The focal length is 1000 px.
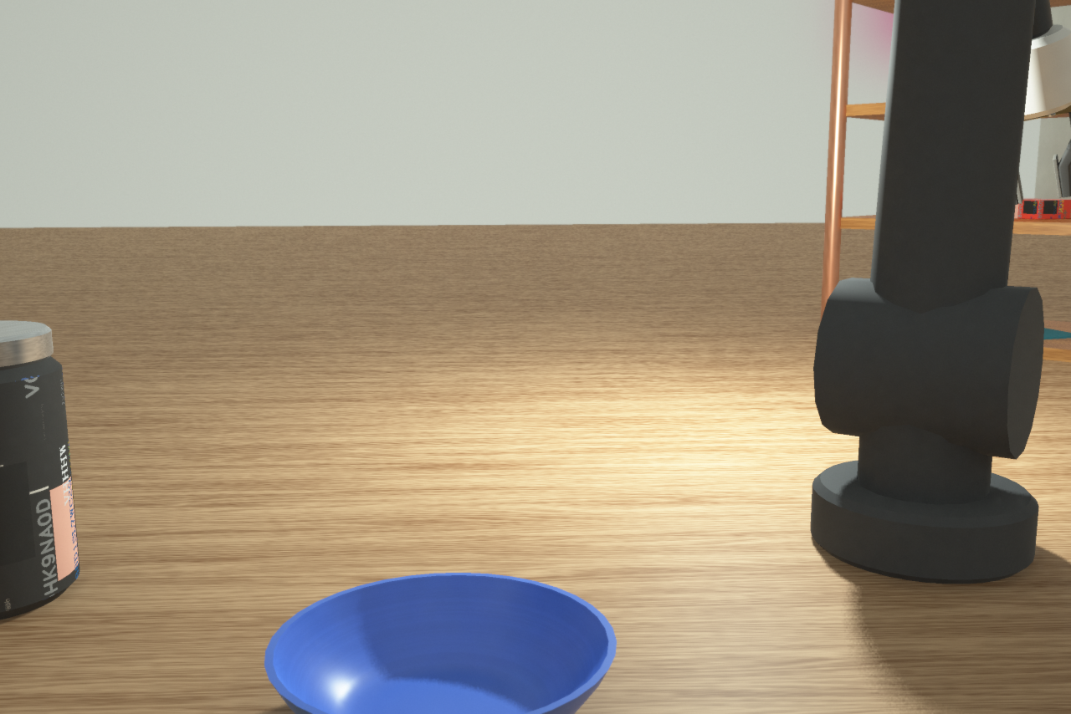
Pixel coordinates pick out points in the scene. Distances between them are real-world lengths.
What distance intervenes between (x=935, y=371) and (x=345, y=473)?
39.4cm

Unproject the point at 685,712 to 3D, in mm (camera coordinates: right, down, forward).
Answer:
(57, 136, 381)

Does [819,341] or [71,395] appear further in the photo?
[71,395]

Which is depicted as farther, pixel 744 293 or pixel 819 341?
pixel 744 293

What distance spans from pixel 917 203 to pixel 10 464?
1.486 ft

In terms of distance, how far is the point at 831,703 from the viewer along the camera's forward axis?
1.271 ft

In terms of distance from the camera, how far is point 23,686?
40.3cm

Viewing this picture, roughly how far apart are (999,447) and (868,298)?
9.8 cm

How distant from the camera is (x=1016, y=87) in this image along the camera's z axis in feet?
1.631

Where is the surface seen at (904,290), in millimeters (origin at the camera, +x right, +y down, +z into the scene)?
(189, -34, 511)

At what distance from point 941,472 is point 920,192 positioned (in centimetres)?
14.3

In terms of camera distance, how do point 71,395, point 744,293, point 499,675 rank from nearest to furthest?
1. point 499,675
2. point 71,395
3. point 744,293

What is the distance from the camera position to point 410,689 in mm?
392

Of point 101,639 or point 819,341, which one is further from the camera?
point 819,341

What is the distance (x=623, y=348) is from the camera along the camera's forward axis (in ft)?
3.979

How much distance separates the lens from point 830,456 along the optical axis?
732 millimetres

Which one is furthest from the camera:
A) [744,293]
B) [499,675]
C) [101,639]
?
[744,293]

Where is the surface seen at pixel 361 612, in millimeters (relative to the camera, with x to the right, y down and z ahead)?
(-72, 106, 414)

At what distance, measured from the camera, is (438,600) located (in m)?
0.428

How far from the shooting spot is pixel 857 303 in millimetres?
526

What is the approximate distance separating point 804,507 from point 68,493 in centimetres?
41.7

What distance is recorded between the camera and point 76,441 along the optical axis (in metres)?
0.785

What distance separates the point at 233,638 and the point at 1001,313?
1.284 ft
